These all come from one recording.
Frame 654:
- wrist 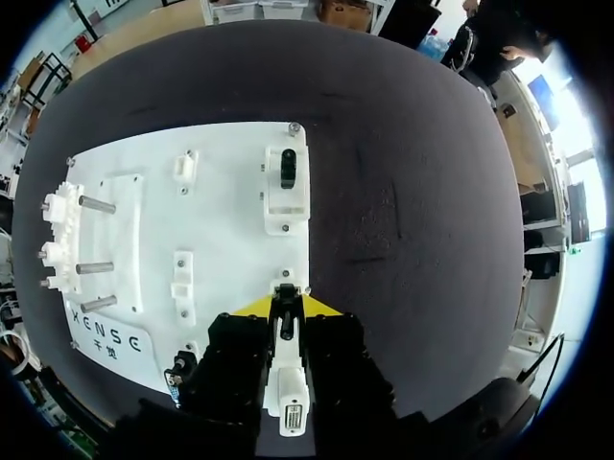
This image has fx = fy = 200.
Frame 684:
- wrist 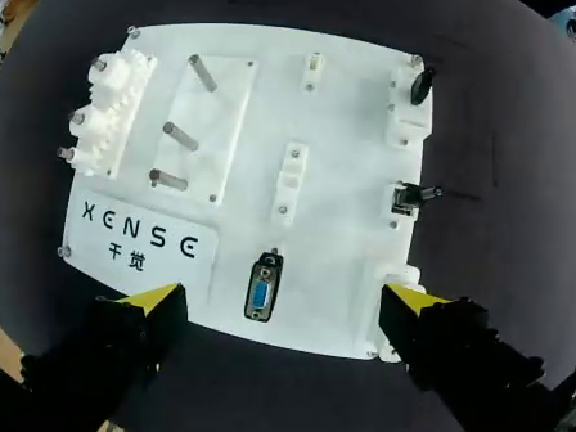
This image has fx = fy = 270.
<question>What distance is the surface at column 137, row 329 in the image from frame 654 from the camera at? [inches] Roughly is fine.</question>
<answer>5</answer>
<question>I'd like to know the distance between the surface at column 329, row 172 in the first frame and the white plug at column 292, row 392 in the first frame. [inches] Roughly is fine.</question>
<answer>6</answer>
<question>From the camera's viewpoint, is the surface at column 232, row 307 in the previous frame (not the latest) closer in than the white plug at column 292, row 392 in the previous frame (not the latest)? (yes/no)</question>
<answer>no</answer>
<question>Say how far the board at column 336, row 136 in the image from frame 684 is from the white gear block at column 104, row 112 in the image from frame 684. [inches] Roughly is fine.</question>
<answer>8</answer>
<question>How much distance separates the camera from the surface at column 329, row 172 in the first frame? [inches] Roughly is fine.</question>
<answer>6</answer>
